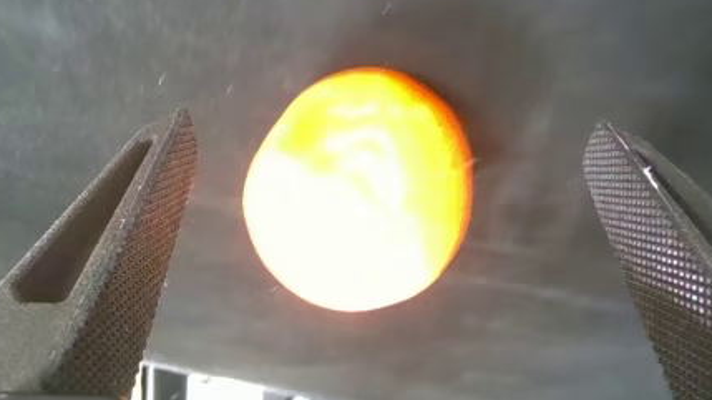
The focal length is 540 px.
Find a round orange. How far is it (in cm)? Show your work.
Position in the image: (357, 188)
Edge pixels: (270, 132), (457, 252)
Span in the image = sqrt((457 - 270)**2 + (252 - 132)**2) = 222 px
True span ~ 6.9 cm
Depth = focal length * true span / span in the image = 540 * 6.9 / 222 = 16.8 cm
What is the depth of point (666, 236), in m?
0.098
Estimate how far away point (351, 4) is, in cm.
18.2
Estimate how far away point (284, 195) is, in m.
0.161
